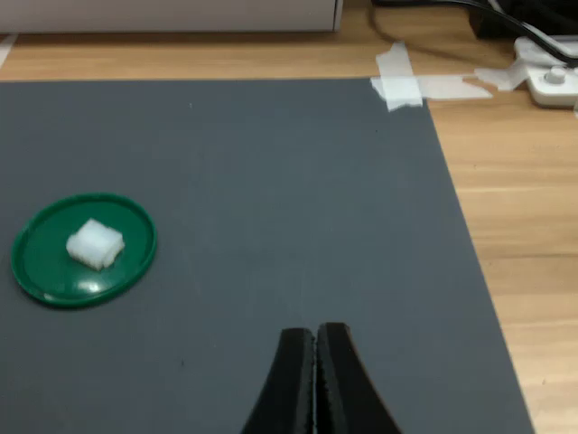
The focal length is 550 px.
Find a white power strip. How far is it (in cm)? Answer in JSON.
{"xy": [550, 82], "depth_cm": 45.0}
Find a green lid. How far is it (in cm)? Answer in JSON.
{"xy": [131, 266], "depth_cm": 34.1}
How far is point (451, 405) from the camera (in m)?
0.290
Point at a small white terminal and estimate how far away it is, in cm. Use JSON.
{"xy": [95, 245], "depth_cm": 33.5}
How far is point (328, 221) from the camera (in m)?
0.369
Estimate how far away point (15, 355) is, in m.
0.306
